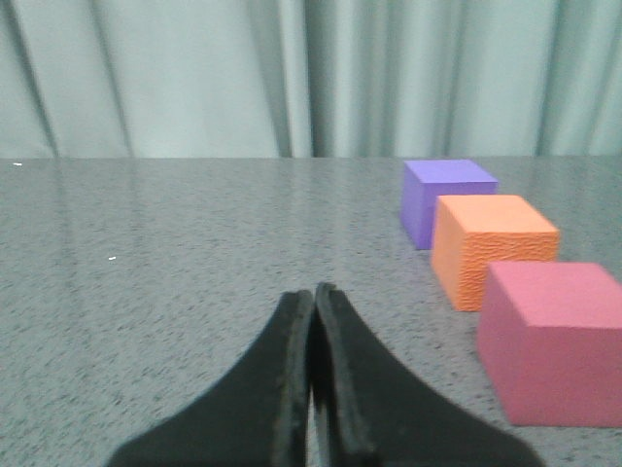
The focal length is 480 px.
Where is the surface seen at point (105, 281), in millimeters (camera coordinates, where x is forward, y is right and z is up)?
(354, -152, -52)

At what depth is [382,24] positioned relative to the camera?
622mm

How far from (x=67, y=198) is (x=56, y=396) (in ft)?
0.998

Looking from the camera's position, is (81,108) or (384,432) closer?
(384,432)

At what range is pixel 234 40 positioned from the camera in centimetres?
58.7

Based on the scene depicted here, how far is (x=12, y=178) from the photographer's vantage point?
1.851 ft

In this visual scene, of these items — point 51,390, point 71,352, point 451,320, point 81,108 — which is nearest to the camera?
point 51,390

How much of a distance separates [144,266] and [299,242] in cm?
12.7

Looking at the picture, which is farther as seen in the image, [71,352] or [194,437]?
[71,352]

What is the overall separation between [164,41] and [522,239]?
0.481 metres

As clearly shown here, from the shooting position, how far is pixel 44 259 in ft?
1.267

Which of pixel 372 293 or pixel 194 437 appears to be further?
pixel 372 293

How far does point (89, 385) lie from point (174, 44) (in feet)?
1.474

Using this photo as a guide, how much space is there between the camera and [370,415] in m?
0.066

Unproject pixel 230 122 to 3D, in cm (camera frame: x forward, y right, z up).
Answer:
(62.7, -10.6, 11.8)

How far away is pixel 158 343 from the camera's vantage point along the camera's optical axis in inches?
11.37

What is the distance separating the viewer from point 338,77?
62.4cm

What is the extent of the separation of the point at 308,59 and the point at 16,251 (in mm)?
405

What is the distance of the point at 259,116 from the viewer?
627mm

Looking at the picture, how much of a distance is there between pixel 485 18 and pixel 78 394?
0.595 metres

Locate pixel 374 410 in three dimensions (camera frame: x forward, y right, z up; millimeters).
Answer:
(67, 9, -28)

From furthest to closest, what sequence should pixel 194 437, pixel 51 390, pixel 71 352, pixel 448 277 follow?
pixel 448 277 > pixel 71 352 > pixel 51 390 > pixel 194 437

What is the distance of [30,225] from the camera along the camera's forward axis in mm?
448
